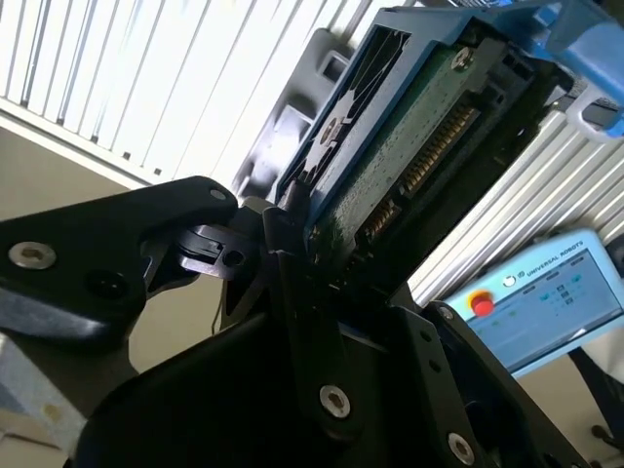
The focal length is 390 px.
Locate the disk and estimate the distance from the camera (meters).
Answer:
(409,147), 0.098 meters

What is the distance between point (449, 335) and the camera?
0.11 metres

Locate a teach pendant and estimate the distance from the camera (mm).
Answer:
(537,292), 547 mm

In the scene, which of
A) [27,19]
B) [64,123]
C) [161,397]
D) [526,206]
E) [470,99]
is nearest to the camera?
[161,397]

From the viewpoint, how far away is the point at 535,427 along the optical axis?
89mm

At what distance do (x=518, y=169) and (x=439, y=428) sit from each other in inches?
19.29

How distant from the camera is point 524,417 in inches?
3.55

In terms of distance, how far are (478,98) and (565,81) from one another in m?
0.02

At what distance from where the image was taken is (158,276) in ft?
0.32

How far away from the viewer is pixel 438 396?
0.08 m

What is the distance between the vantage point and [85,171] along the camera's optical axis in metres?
1.37

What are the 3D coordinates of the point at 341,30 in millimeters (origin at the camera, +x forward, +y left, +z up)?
(407, -34, 214)

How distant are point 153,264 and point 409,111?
0.08 meters

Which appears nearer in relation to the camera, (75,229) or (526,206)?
(75,229)

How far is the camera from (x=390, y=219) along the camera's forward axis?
99mm

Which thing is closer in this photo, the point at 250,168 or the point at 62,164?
the point at 250,168

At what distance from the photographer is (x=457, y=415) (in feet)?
0.26

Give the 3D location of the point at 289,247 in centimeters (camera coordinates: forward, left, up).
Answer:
(11.0, 0.6, -0.4)

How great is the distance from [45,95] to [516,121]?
0.52m
